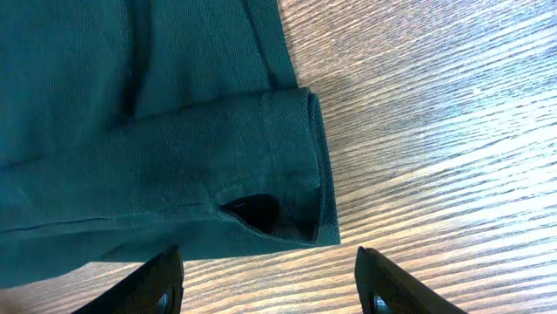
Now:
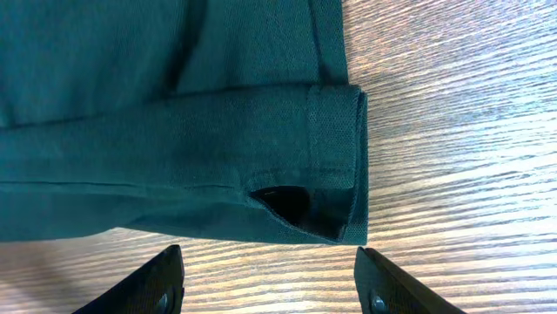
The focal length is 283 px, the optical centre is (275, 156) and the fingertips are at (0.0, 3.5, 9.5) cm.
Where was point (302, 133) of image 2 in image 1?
[261, 140]
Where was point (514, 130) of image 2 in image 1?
[479, 123]
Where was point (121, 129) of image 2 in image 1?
[83, 162]
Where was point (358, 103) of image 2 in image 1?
[308, 102]
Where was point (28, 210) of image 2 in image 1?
out of view
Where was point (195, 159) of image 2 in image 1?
[161, 181]
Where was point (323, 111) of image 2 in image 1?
[277, 115]
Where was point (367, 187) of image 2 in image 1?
[333, 187]
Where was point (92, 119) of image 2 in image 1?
[53, 156]
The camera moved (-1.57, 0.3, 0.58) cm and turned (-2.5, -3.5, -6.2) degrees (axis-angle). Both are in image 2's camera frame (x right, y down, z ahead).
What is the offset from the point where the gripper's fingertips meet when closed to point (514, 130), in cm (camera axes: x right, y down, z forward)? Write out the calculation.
Same point in image 1: (479, 123)
Lens distortion: small
Without the rotation = (479, 123) rotated by (2.5, 3.5, 6.2) degrees = (511, 133)
Parallax in x = 511 - 514 = -3 px, too small to triangulate
Depth ≈ 11.4 cm
Right of the camera ≈ 9.8 cm
Down from the camera ≈ -1.0 cm
Offset = (right, down, depth) - fingertips = (9.8, -1.0, 11.4) - (0.0, 3.5, 9.5) = (9.8, -4.5, 1.9) cm
Between the fingers? no
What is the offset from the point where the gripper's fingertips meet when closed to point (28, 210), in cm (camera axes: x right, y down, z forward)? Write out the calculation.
Same point in image 1: out of view, so can't triangulate
Depth ≈ 20.2 cm
Right of the camera ≈ -17.9 cm
Down from the camera ≈ 3.9 cm
Offset = (right, down, depth) - fingertips = (-17.9, 3.9, 20.2) - (0.0, 3.5, 9.5) = (-17.9, 0.4, 10.7) cm
Between the fingers? no
